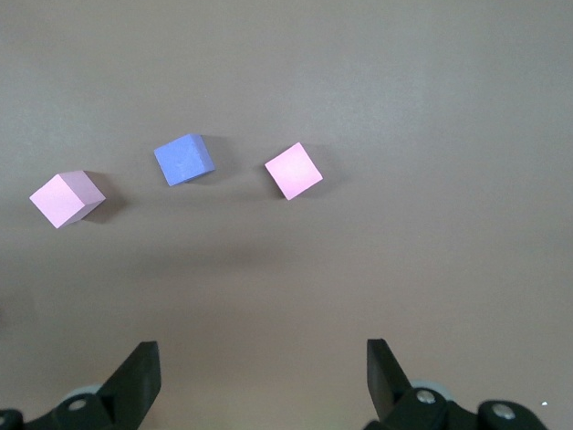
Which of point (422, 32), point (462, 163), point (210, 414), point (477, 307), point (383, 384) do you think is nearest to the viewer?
point (383, 384)

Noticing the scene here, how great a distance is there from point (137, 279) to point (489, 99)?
2.099ft

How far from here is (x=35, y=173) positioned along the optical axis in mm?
577

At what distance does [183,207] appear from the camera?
22.87 inches

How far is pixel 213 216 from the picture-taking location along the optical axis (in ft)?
1.908

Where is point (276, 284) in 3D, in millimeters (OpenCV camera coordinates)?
(-18, 118, 600)

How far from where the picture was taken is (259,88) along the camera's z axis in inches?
21.33

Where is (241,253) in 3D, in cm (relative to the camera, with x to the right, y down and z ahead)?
(-7.5, 6.4, 59.2)

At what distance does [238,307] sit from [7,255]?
40.8 centimetres

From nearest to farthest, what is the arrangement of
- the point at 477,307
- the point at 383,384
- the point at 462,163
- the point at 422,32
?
the point at 383,384 < the point at 422,32 < the point at 462,163 < the point at 477,307

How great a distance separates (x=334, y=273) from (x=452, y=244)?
0.199 meters

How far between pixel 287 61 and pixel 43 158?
0.424 m

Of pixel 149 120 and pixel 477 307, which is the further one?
pixel 477 307

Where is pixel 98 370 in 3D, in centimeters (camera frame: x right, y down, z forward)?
(-34.3, 28.4, 64.0)

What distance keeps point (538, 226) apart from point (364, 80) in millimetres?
369

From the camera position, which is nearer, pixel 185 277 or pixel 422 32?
pixel 422 32

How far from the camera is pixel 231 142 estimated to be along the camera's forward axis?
0.559 m

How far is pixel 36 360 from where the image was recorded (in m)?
0.639

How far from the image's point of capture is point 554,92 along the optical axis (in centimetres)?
52.9

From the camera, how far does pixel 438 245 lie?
0.579 m

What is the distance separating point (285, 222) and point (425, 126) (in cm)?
26.6

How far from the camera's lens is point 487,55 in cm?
52.3

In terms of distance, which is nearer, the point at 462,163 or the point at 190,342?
the point at 462,163
